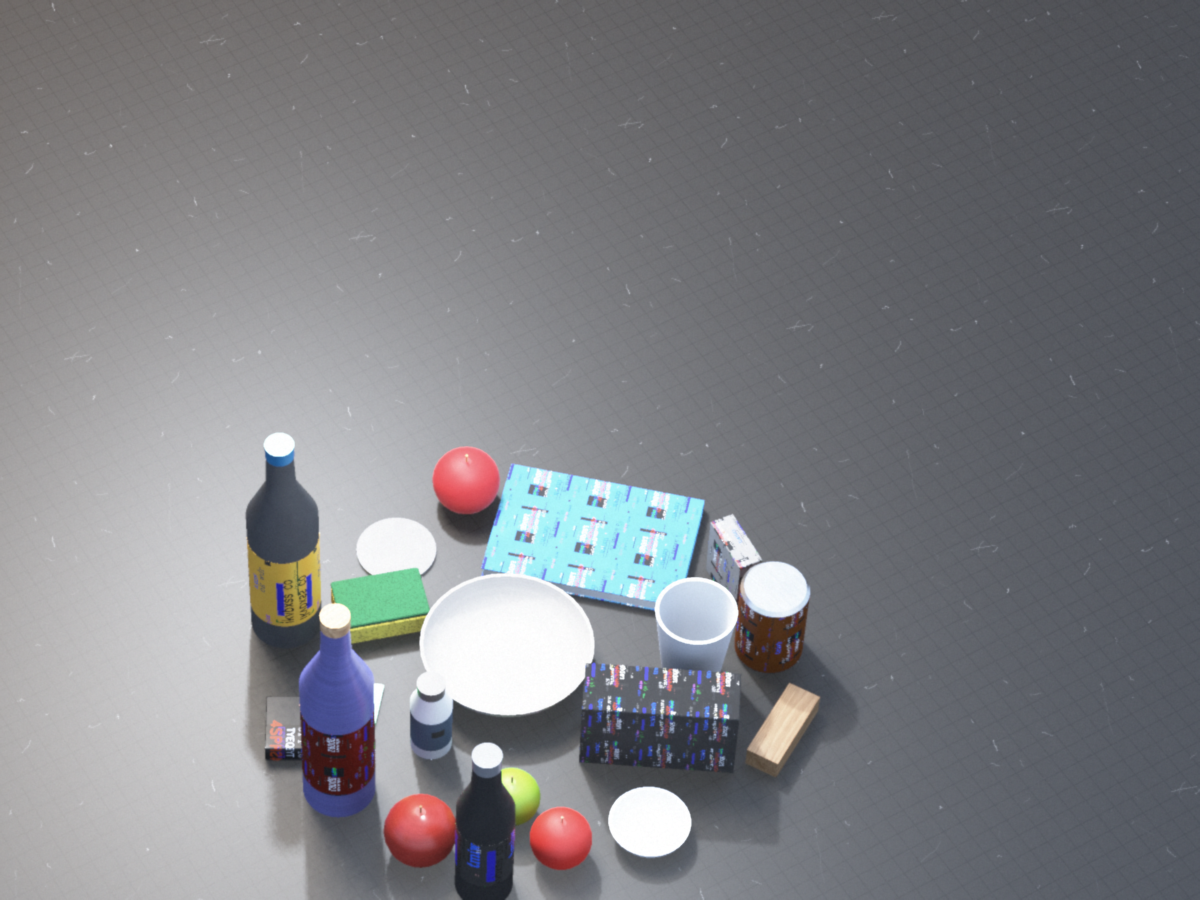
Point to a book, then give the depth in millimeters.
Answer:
[592, 536], 4254 millimeters

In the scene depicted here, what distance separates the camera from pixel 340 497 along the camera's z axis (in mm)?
4295

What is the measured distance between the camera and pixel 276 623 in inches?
162.60

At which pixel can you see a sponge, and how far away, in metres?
(383, 604), 4.164 metres

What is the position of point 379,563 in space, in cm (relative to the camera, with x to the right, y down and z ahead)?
(-24.1, 12.4, 423.5)

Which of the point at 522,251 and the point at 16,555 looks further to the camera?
the point at 522,251

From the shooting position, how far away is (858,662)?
4181 mm

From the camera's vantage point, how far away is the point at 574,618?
4165mm

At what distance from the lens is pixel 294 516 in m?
4.01

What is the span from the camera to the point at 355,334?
4.45m

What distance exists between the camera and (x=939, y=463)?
435.8 cm

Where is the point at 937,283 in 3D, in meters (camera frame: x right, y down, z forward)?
(0.394, -0.194, 4.527)

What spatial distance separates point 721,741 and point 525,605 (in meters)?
0.29

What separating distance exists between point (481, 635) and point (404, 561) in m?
0.13

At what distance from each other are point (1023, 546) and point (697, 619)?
15.74 inches

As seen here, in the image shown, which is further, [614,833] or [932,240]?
[932,240]

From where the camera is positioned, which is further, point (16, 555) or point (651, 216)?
point (651, 216)

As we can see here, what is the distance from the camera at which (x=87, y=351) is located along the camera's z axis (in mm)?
4413

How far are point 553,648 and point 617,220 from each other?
632 mm
